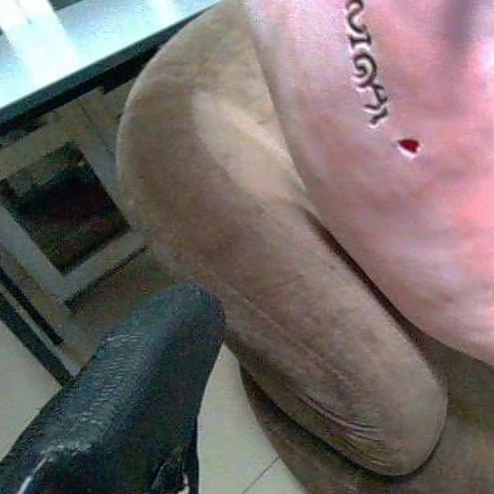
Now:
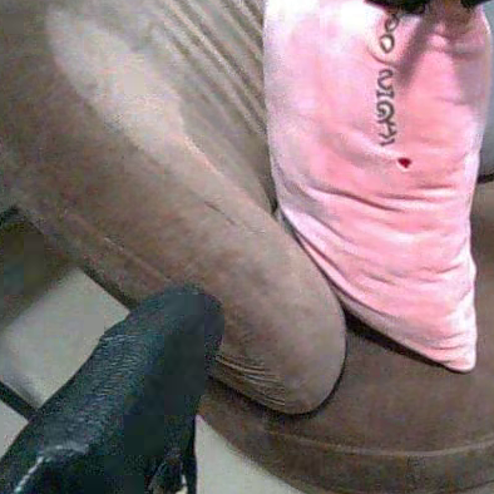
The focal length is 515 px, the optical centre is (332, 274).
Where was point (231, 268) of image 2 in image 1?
[345, 325]
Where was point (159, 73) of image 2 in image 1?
[281, 143]
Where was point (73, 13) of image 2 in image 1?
[213, 93]
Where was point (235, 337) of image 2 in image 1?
[344, 393]
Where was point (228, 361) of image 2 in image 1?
[333, 415]
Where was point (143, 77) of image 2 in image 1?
[268, 147]
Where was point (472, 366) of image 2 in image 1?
out of view
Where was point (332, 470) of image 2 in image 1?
out of view
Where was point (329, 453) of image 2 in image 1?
out of view
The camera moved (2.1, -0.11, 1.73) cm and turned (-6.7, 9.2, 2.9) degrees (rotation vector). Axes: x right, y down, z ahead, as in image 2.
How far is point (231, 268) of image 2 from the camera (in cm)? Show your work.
Match in image 1: (345, 325)
Lens distortion: small
Without the rotation = (345, 325) rotated by (6.7, -9.2, -2.9) degrees = (263, 266)
Disparity in x = 263 − 231 = 32 px
Pixels from centre = 263 − 332 = -69 px
Depth = (focal length × move right − pixels from centre × move ahead) / disparity = (515 × 2.1 − (-69) × 1.73) / 32 = (1081.5 − (-119.37)) / 32 = 1200.87 / 32 = 37.5 cm
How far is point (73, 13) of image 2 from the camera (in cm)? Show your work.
Match in image 1: (213, 93)
Lens distortion: too large to triangulate
Estimated depth ≈ 47.1 cm
